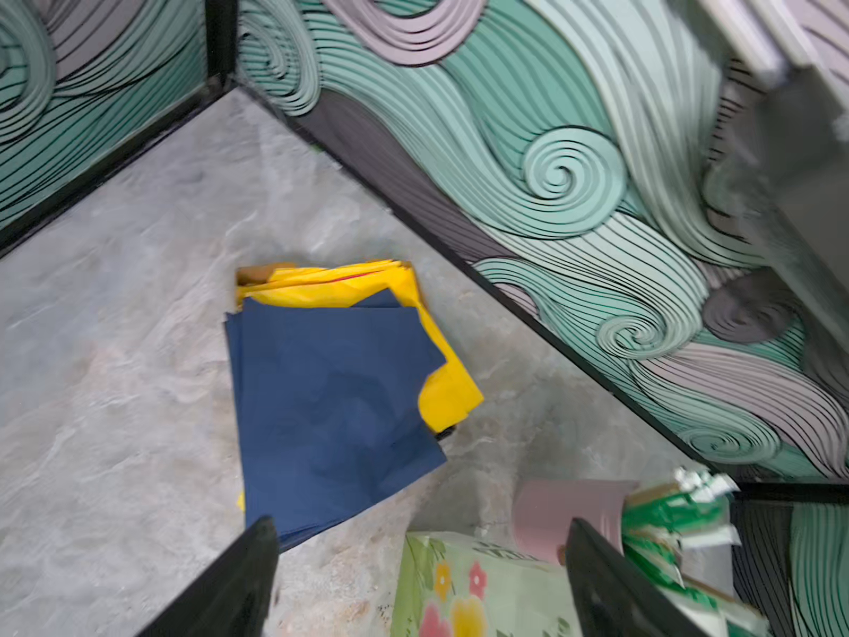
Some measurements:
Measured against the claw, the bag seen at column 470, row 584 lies right.
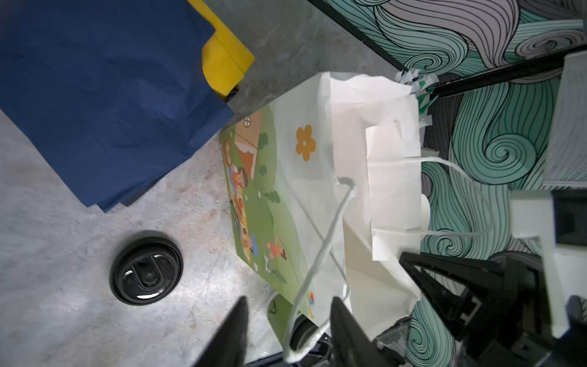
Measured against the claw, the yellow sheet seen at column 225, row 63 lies left.
